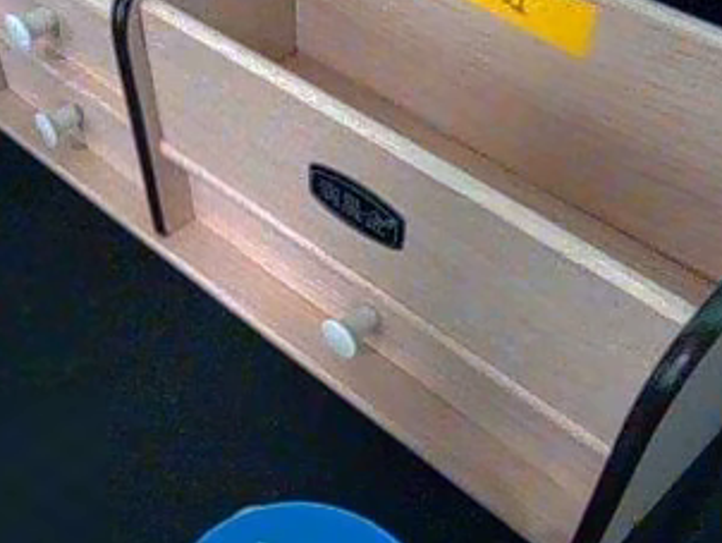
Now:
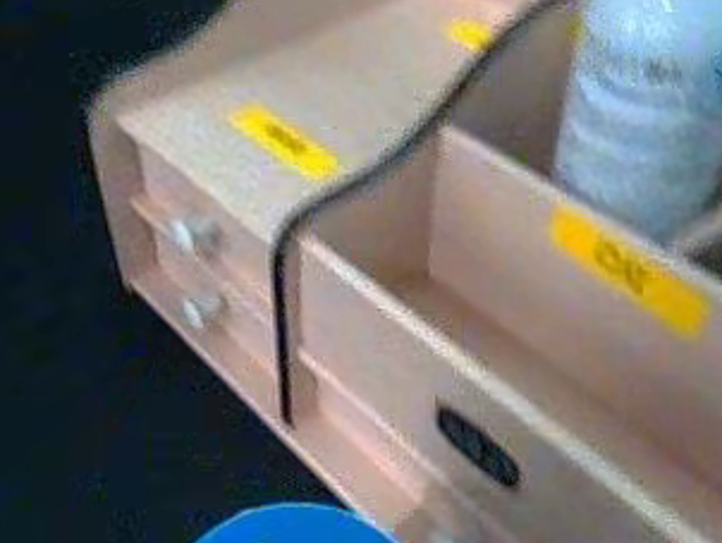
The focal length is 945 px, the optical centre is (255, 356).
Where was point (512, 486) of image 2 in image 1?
[399, 245]
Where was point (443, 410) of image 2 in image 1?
[317, 170]
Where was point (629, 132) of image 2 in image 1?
out of view
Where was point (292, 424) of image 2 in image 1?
[168, 236]
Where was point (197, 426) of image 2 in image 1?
[65, 251]
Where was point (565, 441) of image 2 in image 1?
[449, 175]
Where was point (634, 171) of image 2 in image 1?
out of view
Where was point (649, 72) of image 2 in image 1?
out of view
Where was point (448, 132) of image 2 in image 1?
out of view
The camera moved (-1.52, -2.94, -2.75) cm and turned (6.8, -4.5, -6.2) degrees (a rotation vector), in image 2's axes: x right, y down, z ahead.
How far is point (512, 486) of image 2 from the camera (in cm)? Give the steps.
Match in image 1: (399, 245)
Lens distortion: small
Corrected for the turn = (399, 245) rotated by (-6.8, 4.5, 6.2) degrees = (480, 377)
Parallax in y = 377 - 486 = -109 px
Pixels from centre = 377 - 356 = 21 px
Depth = (focal length * move down - pixels from centre * move ahead) / parallax = (945 * (-2.94) - 21 * (-2.75)) / (-109) = (-2778.3 - (-57.75)) / (-109) = -2720.55 / (-109) = 25.0 cm
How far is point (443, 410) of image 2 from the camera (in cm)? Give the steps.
Match in image 1: (317, 170)
Lens distortion: small
Corrected for the turn = (317, 170) rotated by (-6.8, 4.5, 6.2) degrees = (404, 295)
Parallax in y = 295 - 410 = -115 px
Pixels from centre = 295 - 356 = -61 px
Depth = (focal length * move down - pixels from centre * move ahead) / parallax = (945 * (-2.94) - (-61) * (-2.75)) / (-115) = (-2778.3 - 167.75) / (-115) = -2946.05 / (-115) = 25.6 cm
